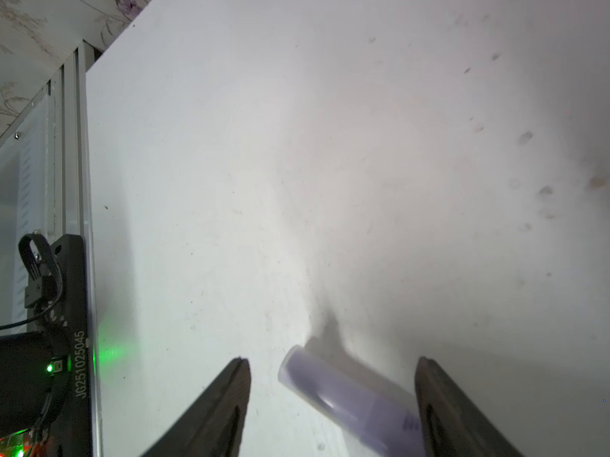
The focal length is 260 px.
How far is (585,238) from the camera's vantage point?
82 mm

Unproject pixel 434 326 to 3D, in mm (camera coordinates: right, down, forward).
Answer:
(54, 38, 101)

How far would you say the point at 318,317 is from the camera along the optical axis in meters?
0.127

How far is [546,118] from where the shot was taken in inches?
3.62

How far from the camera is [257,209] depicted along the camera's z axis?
0.507ft

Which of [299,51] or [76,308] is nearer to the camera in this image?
[299,51]

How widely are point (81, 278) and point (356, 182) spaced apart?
0.799ft

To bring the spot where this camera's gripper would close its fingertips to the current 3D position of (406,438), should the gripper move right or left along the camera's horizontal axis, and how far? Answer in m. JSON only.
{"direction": "right", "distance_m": 0.027}

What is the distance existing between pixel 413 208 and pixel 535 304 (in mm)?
55

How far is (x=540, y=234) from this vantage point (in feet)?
0.288

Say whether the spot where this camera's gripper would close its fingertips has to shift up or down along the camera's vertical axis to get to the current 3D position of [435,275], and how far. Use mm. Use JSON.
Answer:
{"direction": "up", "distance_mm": 32}

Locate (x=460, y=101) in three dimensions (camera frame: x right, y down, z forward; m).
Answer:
(0.070, -0.053, 0.108)

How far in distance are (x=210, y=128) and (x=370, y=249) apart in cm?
14.1

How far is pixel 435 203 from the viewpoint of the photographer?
10.7cm

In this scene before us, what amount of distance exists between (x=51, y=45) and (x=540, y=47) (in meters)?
0.462

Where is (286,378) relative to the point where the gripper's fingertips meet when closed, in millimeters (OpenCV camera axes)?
(-17, 13, 22)

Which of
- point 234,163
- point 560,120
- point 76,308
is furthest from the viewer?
point 76,308

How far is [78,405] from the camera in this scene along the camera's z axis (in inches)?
7.88

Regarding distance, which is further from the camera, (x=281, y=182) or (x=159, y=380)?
(x=159, y=380)

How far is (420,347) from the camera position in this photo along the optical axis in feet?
0.338

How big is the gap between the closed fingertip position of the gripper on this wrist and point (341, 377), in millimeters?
21

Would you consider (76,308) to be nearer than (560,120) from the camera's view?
No

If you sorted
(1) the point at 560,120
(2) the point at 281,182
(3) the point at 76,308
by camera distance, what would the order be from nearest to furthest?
1. (1) the point at 560,120
2. (2) the point at 281,182
3. (3) the point at 76,308

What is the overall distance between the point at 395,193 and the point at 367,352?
2.71 inches

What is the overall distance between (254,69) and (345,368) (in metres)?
0.178

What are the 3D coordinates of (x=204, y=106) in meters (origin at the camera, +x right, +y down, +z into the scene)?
(-0.072, -0.084, 0.195)

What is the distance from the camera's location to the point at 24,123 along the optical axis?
359 millimetres
